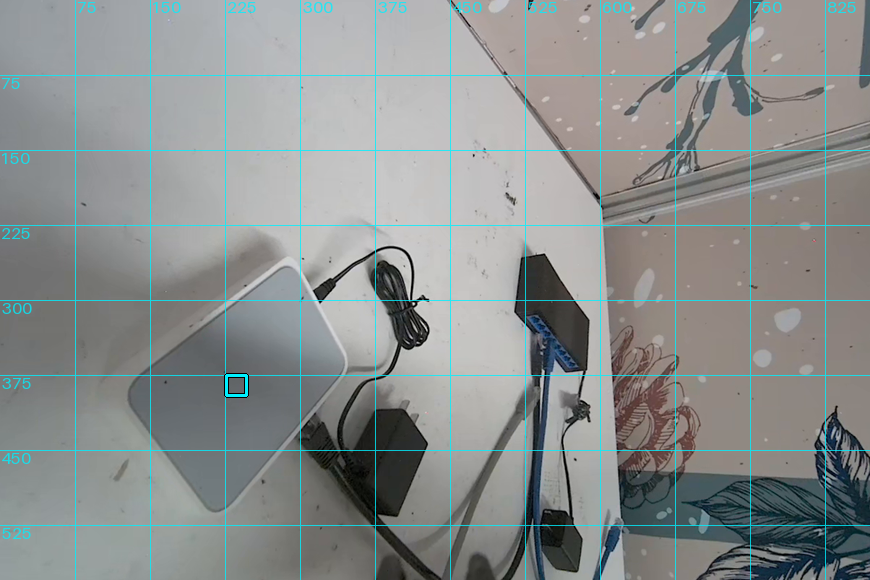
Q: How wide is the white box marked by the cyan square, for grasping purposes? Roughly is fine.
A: My estimate is 6 cm.
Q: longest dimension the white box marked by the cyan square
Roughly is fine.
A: close to 10 cm
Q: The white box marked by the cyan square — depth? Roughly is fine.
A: It's about 22 cm away.
